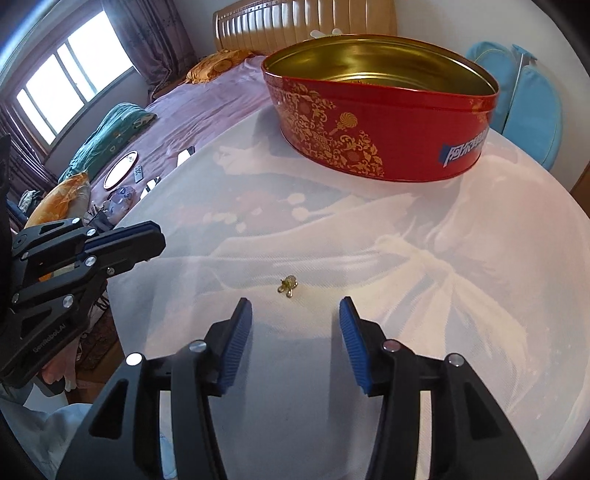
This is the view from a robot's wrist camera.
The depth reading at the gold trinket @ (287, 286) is 153 millimetres.
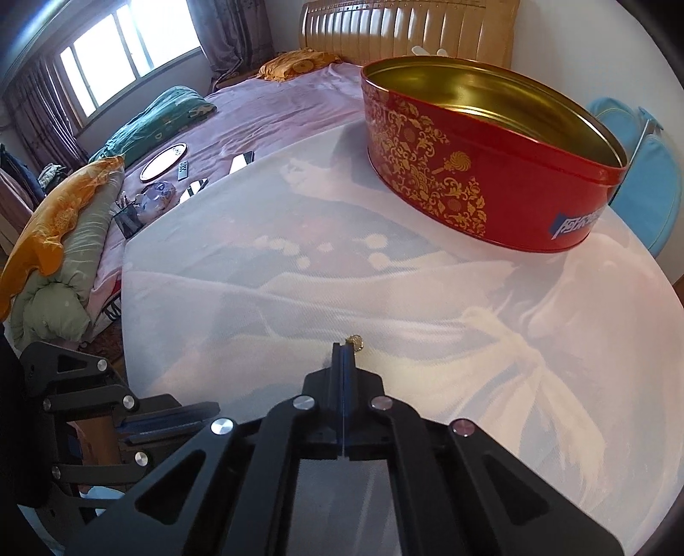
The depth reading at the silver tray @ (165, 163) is 854 millimetres.
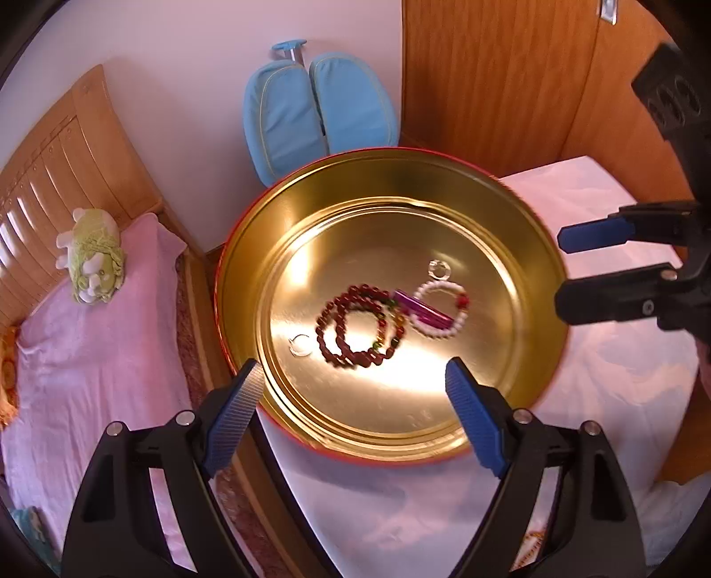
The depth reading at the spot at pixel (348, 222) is 302 millimetres.
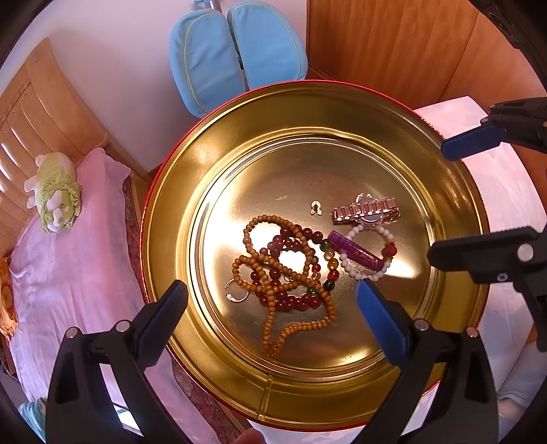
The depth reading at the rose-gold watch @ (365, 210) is 184 millimetres.
